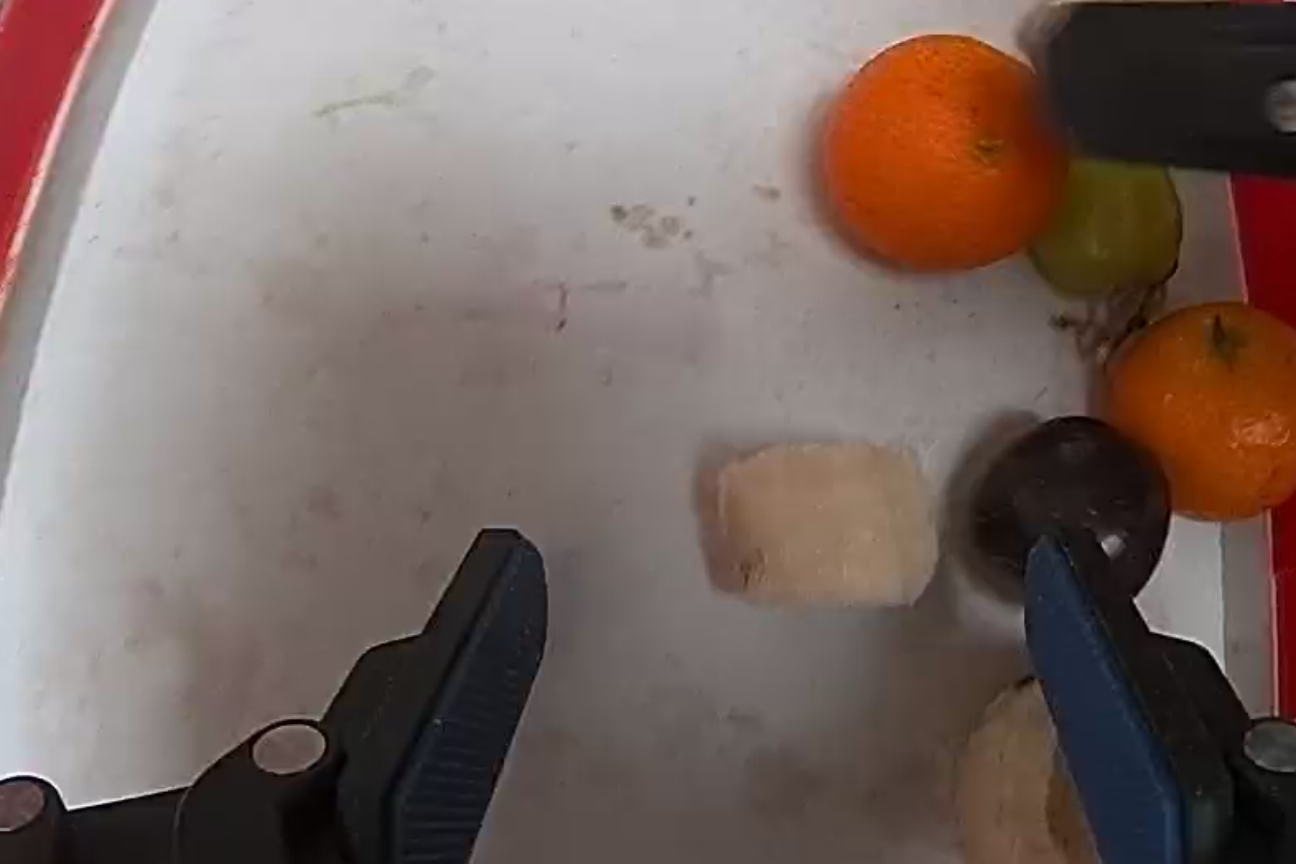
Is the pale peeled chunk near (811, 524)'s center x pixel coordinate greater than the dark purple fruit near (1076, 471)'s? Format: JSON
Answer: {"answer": "no"}
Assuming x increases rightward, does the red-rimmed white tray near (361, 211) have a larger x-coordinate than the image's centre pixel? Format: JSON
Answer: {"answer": "no"}
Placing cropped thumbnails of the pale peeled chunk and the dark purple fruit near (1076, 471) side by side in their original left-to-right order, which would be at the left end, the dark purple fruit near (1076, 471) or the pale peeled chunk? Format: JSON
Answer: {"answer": "the pale peeled chunk"}
